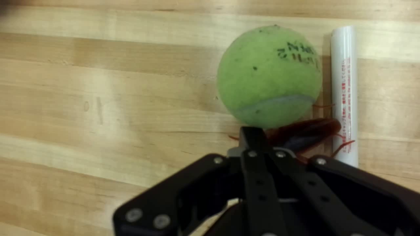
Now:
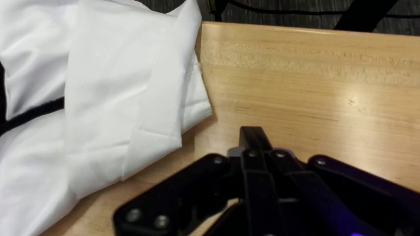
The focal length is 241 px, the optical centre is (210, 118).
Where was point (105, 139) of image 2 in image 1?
out of view
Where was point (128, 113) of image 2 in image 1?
out of view
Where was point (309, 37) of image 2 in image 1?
out of view
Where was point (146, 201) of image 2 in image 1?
on the gripper
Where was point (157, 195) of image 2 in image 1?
on the gripper
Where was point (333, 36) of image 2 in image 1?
out of view
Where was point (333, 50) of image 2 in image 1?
out of view
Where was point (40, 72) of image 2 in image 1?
out of view
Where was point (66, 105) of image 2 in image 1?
out of view
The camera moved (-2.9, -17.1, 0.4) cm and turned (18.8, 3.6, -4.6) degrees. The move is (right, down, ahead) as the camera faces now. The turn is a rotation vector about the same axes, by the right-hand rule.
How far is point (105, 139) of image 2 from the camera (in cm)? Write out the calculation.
Match in image 1: out of view, so can't triangulate
Depth by eye ~ 21.1 cm
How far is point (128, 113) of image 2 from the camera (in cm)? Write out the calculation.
Match in image 1: out of view, so can't triangulate
Depth by eye ~ 21.6 cm
